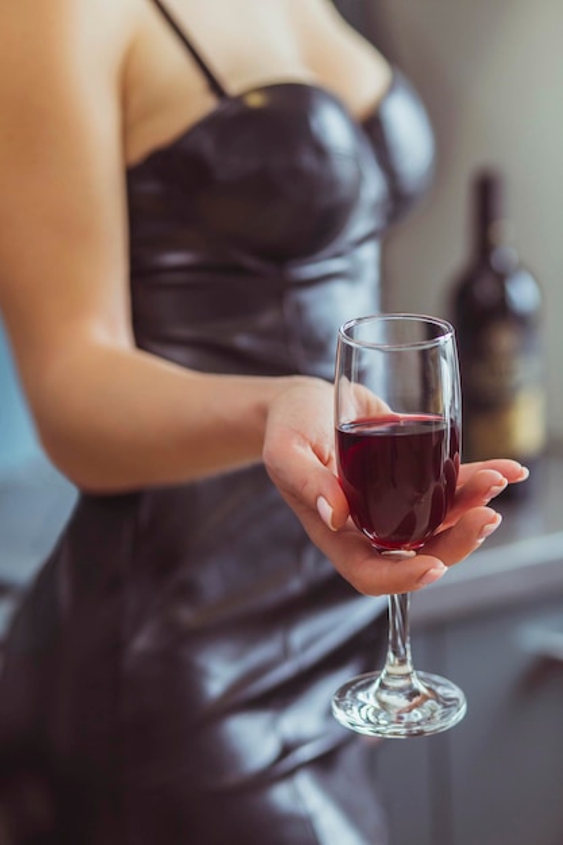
Operator: If I'm looking through this camera, how far away is the wine glass in cm? Roughly is fine. Digits only.
Robot: 91
Operator: What is the depth value of the spot at (137,724) in cm? Roughly is fine. Digits only.
Robot: 109
Operator: ok so the wine bottle near (498,338) and the spot at (30,131), which one is further away from the camera in this shot
Robot: wine bottle near (498,338)
Operator: In this picture, how far from the camera is the spot at (474,593) in cm? Roughly is fine. Digits only.
Robot: 155
Operator: Find the depth of the spot at (97,348). In cm, please. Roughly is fine. Digits only.
Robot: 105
